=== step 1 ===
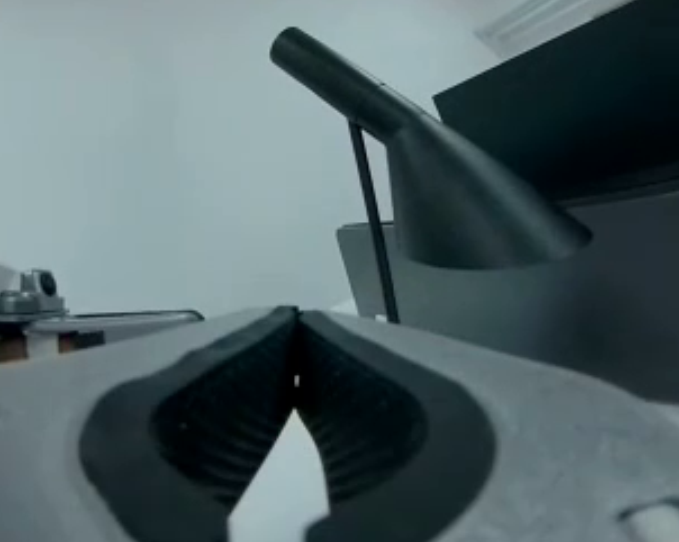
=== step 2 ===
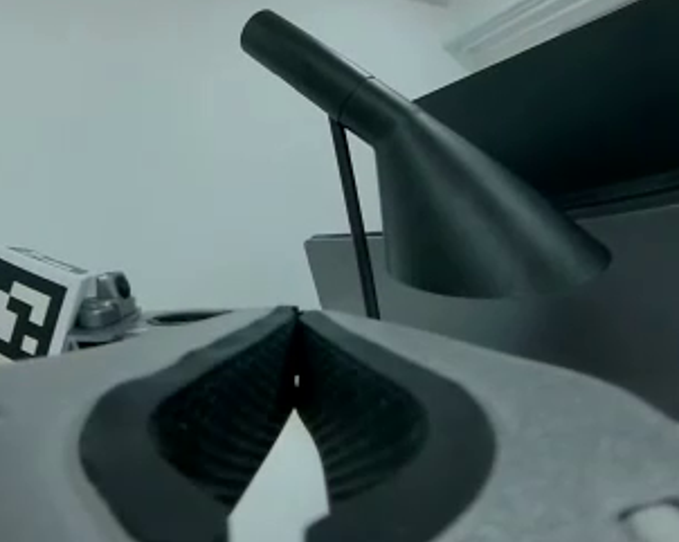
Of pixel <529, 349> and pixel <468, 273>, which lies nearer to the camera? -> pixel <468, 273>
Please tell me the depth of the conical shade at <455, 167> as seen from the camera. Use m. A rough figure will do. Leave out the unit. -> 0.2
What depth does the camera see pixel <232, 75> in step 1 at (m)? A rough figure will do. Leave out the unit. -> 1.5
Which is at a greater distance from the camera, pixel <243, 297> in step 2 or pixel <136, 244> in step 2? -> pixel <243, 297> in step 2
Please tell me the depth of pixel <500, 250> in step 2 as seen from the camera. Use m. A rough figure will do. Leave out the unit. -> 0.2
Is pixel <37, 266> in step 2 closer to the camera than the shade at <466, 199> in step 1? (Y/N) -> Y
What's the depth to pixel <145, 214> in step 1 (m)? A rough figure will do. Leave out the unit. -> 1.4
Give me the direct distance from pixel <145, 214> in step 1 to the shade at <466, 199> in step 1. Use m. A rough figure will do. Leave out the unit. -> 1.5
